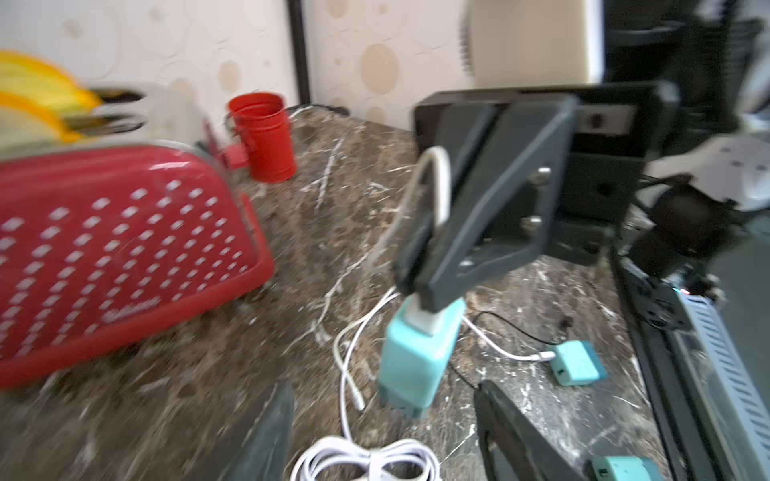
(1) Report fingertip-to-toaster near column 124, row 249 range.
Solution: 10 inches.
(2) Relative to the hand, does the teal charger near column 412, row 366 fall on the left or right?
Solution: Right.
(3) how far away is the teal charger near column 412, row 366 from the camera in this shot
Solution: 4 inches.
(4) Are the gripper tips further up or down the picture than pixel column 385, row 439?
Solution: Up.
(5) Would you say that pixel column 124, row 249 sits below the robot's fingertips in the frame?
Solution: No.
